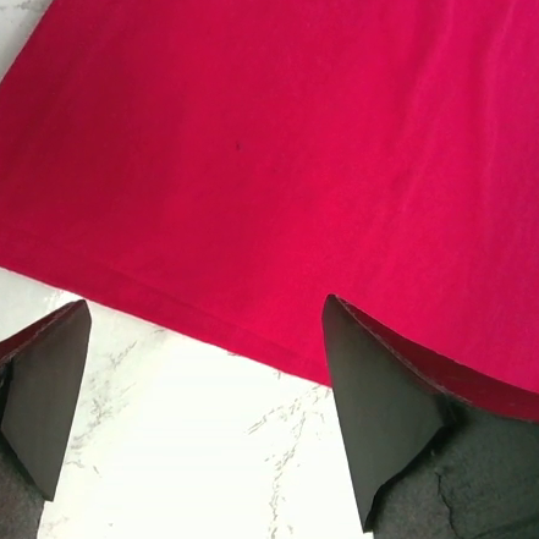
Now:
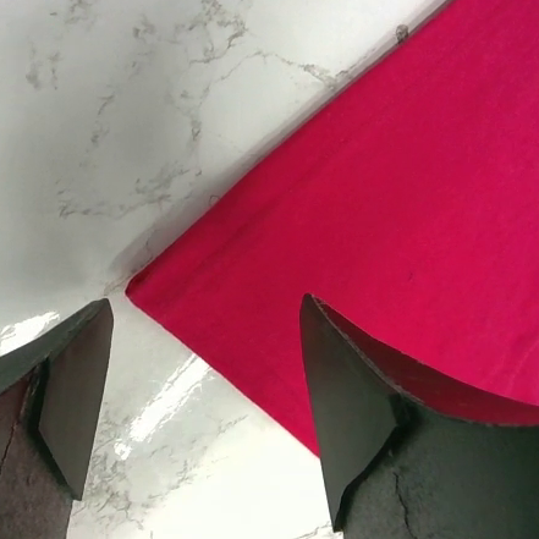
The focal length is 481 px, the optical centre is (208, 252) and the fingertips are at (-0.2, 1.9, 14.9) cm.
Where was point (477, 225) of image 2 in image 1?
[294, 80]
